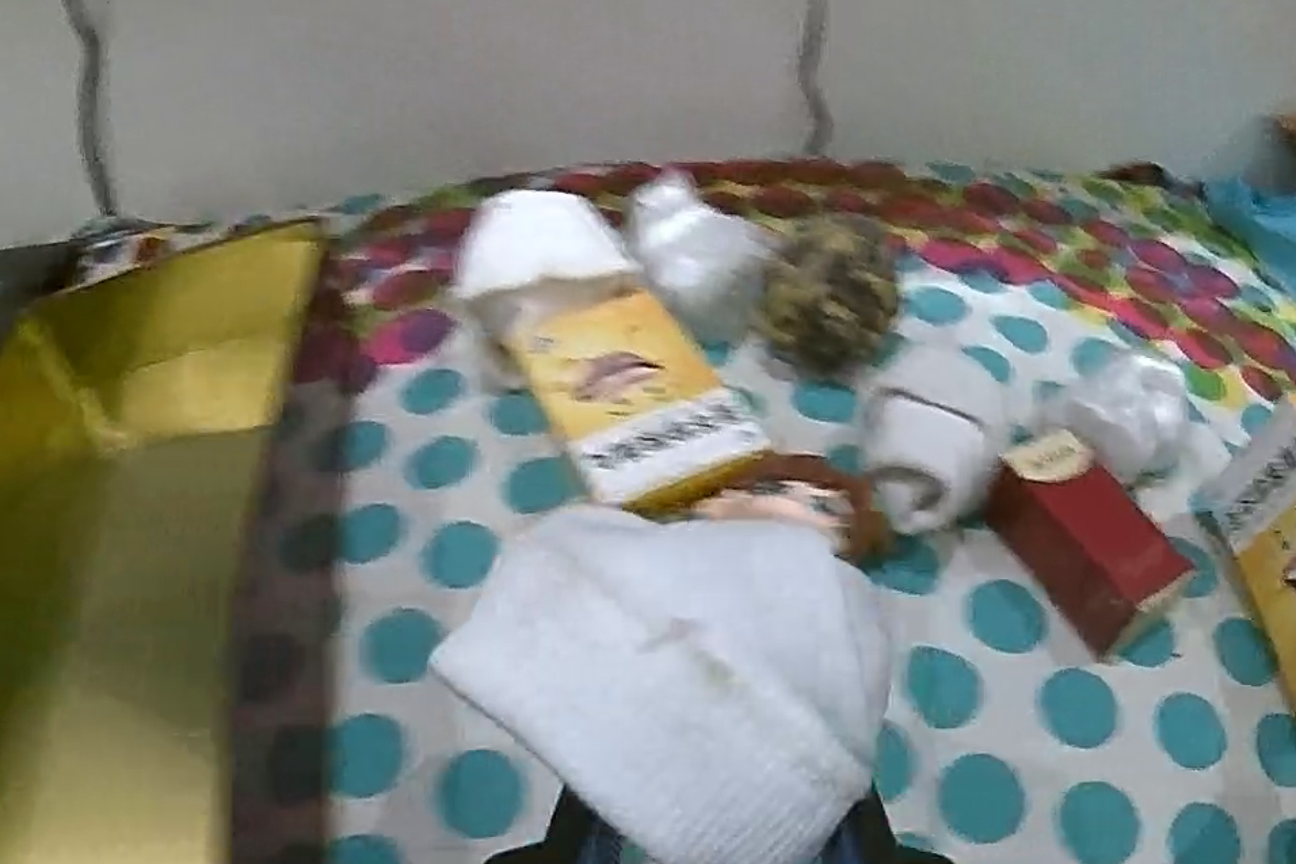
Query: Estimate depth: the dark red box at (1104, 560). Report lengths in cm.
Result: 20.8 centimetres
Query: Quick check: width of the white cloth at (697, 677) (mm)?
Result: 56 millimetres
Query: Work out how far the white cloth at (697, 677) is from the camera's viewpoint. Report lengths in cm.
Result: 9.7 centimetres
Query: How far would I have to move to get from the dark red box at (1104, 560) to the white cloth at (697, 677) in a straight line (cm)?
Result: 15.5 centimetres
